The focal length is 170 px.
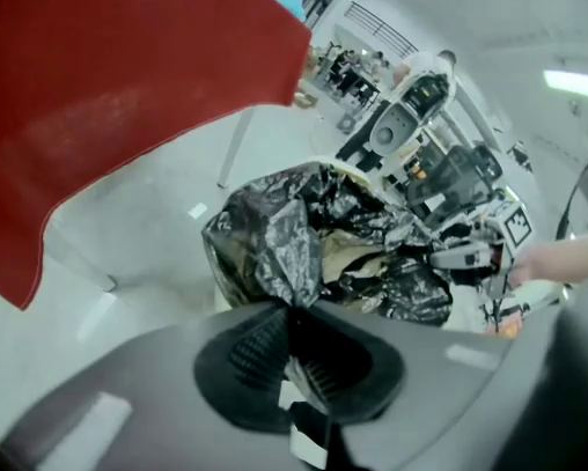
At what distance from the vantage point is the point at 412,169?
81.51 inches

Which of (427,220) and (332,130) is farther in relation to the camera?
(332,130)

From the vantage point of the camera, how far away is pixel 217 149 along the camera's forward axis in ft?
3.189

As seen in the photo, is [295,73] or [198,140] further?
[198,140]

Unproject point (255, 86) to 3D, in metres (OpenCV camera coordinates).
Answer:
(-0.097, -0.377, 0.344)

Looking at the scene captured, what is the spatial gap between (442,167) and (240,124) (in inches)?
61.45

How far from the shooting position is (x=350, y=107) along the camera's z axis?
3471mm

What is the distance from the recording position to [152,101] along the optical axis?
0.534ft

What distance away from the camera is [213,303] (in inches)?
24.26

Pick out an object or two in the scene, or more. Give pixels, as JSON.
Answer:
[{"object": "film", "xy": [278, 237]}]

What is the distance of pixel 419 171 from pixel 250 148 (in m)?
2.209

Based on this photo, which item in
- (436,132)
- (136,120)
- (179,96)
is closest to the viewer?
(136,120)

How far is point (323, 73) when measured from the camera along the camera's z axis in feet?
12.301

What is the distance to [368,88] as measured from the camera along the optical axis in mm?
3216

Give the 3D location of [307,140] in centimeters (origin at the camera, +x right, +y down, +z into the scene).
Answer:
(15.1, -103.1, 173.2)

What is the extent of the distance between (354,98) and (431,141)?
2.527m

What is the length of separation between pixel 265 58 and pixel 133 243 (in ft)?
2.467

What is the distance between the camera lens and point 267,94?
420 millimetres
